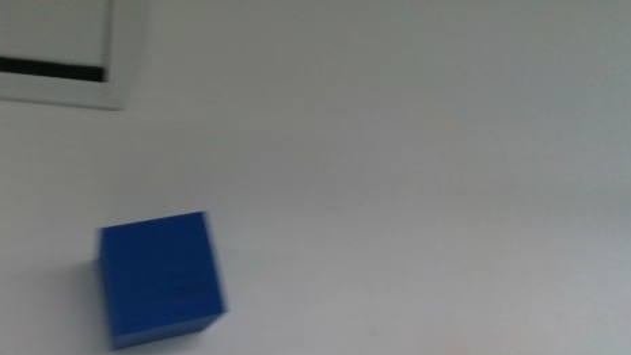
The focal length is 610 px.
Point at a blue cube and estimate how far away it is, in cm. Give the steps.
Pixel: (160, 278)
Edge pixels: (105, 289), (216, 270)
Apparent size = sqrt((216 - 105)^2 + (289 - 270)^2) = 113 px
Actual size ≈ 4.6 cm
Distance = focal length * actual size / apparent size = 610 * 4.6 / 113 = 24.8 cm
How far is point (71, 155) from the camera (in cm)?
31.6
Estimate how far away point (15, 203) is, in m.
0.305
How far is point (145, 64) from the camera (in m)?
0.332
